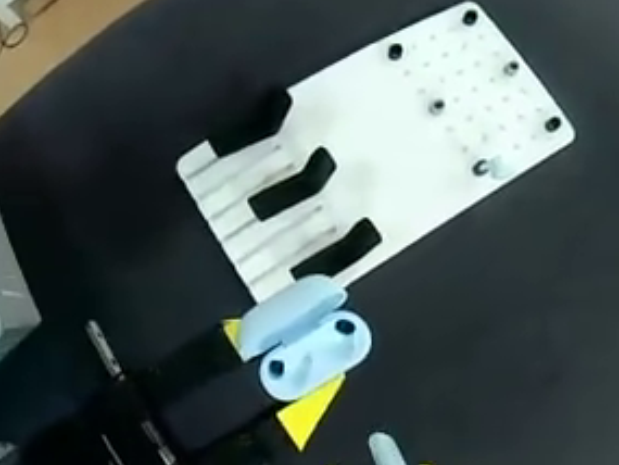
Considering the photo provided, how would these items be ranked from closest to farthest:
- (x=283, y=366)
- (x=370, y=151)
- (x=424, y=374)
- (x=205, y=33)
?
(x=283, y=366), (x=424, y=374), (x=370, y=151), (x=205, y=33)

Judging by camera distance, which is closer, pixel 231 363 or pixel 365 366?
pixel 231 363

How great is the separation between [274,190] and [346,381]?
0.151 m

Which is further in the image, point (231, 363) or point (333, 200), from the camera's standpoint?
point (333, 200)

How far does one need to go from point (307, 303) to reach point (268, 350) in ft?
0.097

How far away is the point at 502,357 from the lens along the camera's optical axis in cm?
32.5

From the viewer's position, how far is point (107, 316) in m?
0.358

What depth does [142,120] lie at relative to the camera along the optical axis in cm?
38.1

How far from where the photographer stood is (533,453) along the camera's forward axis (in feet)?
1.016

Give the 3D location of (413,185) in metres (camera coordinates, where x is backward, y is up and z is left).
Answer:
(-0.344, 0.037, -0.078)

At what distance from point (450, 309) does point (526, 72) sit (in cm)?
21.7

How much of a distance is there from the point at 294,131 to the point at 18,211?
0.276 m

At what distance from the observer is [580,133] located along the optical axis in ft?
1.135

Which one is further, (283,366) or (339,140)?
(339,140)

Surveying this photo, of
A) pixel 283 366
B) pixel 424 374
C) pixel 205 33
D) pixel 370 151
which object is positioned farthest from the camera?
pixel 205 33

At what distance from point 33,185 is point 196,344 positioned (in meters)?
0.304

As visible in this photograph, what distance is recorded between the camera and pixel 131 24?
15.80 inches

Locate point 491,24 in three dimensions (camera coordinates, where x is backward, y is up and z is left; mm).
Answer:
(-360, 193, -152)

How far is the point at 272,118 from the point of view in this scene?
1.089 feet

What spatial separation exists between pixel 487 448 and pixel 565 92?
1.042 feet

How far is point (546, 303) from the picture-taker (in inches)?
12.91

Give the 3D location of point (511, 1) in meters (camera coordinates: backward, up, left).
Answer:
(-0.370, 0.230, -0.178)

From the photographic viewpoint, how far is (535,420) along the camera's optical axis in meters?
0.314
